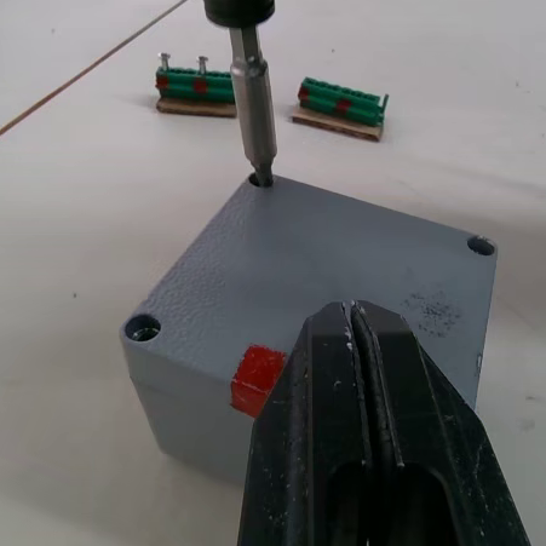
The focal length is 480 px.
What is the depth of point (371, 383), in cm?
7.0
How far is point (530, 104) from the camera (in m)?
0.30
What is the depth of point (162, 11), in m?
0.34
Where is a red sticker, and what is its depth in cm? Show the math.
Pixel: (260, 365)
Edge pixels: (239, 409), (269, 348)
Apparent span = √((269 - 239)² + (409 - 348)²) = 68 px
Actual span ≈ 1.5 cm
Distance from the camera = focal length × actual span / apparent span = 480 × 1.5 / 68 = 10.6 cm
